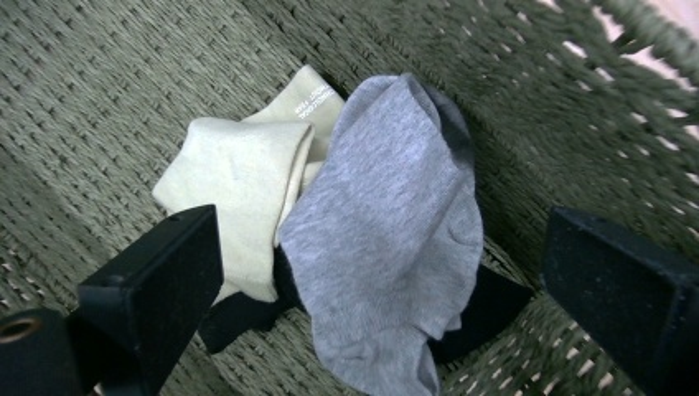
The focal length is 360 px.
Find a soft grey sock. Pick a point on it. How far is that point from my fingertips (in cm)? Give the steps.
Where the fingertips would meet: pixel (376, 225), depth ≈ 11.2 cm
Soft grey sock: pixel (363, 223), depth ≈ 13.5 cm
Forward = object depth − fingertip depth = 13.5 − 11.2 = 2.3 cm
Right of the fingertips ≈ -0.3 cm
Down from the fingertips ≈ 0.1 cm
Distance = √(forward² + right² + down²) = √(2.3² + (-0.3)² + 0.1²) = 2.3 cm
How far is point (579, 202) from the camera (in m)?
0.174
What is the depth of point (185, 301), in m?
0.075
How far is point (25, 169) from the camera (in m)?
0.226
